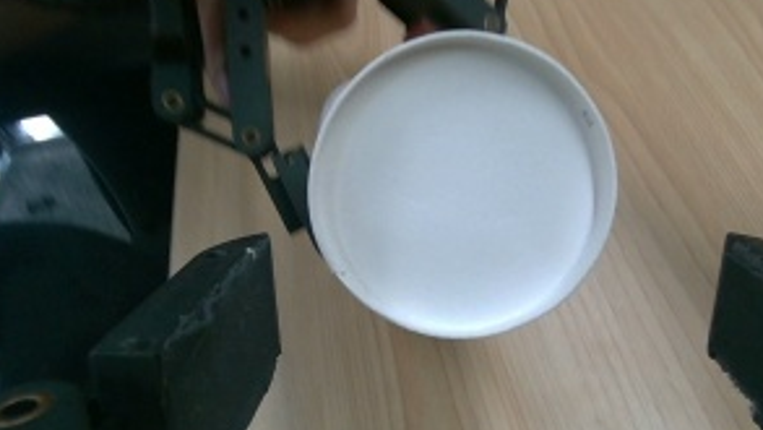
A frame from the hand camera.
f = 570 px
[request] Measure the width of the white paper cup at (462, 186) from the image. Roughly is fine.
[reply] Best guess: 0.07 m.
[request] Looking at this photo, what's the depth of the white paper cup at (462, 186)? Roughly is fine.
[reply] 0.14 m from the camera.
